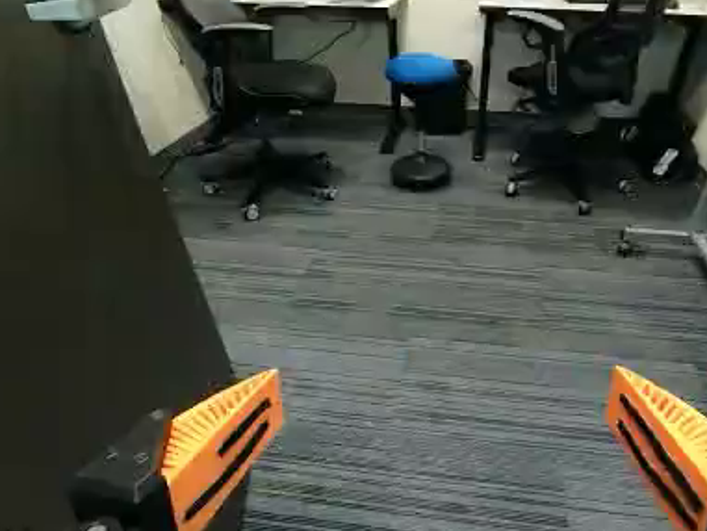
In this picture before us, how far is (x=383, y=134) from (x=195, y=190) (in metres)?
1.17

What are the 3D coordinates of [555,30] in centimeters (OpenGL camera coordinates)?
(77.7, 91.2, -161.1)

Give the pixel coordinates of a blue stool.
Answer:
[420, 73]

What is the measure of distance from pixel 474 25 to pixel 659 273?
1930mm

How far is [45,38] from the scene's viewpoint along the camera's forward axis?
602 millimetres

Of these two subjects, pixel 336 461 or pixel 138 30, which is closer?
pixel 336 461

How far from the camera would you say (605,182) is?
85.04 inches

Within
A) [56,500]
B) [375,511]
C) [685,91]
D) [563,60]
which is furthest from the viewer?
[685,91]

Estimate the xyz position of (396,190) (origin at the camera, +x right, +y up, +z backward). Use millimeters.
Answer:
(225, 390, -2264)

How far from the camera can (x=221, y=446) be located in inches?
6.01

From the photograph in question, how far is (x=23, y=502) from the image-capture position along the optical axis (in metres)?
0.49

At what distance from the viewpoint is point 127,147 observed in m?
0.74

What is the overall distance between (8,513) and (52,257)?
10.57 inches

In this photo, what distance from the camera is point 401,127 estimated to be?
2.93 m

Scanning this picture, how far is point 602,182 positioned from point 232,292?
1.88 meters

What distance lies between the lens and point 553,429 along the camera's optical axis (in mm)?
1097

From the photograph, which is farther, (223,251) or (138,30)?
(138,30)

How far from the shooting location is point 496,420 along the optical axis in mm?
1145
